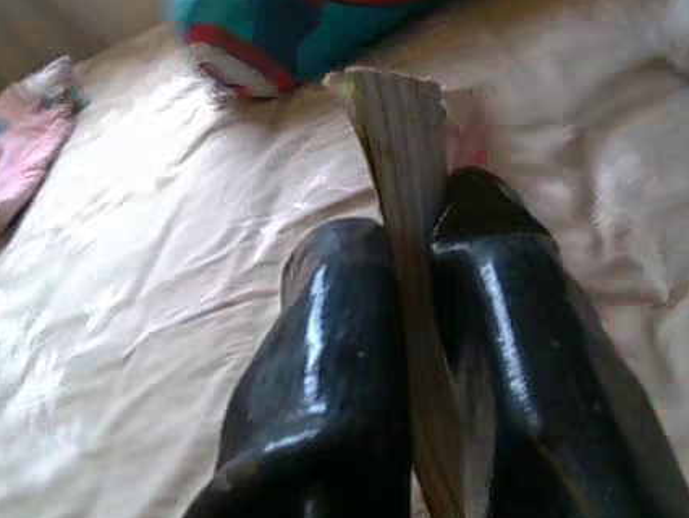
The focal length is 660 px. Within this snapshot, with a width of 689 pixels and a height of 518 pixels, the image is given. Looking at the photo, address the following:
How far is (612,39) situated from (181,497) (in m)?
0.528

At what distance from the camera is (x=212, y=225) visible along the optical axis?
694mm

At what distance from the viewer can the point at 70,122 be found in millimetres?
1119

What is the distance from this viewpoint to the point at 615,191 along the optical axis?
0.463 m

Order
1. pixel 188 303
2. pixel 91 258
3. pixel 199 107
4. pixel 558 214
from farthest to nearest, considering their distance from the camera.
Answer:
1. pixel 199 107
2. pixel 91 258
3. pixel 188 303
4. pixel 558 214

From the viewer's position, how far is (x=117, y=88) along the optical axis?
3.822 ft

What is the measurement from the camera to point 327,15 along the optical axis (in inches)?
29.83

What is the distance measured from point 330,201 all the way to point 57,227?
16.99 inches

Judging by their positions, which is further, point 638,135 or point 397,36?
point 397,36

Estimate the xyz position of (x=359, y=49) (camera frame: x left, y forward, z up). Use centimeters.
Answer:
(-1.9, 80.0, 25.2)

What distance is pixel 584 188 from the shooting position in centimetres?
48.1

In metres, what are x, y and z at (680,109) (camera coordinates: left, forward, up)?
(-0.260, 0.487, 0.117)

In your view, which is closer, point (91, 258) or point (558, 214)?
point (558, 214)

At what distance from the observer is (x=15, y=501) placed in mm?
520

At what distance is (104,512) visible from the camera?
465 mm

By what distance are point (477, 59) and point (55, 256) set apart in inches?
21.45

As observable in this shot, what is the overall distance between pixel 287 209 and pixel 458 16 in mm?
325

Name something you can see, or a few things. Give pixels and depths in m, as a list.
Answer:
- thin flat scrap (403, 161): 0.085 m
